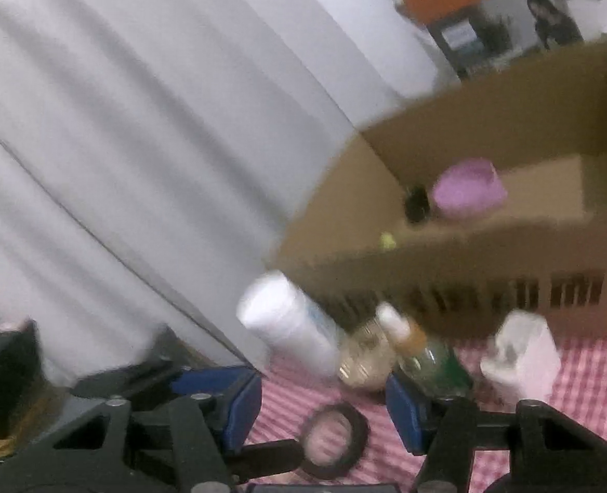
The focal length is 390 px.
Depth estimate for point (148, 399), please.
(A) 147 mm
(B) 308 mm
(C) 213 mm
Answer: C
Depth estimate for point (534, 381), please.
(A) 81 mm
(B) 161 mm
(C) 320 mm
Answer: B
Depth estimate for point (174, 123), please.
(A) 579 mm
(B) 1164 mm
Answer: B
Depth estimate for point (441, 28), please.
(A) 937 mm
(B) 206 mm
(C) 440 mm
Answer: A
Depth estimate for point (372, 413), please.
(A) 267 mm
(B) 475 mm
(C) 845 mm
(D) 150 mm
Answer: A
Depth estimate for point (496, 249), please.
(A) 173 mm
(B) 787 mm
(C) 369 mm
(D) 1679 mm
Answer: A
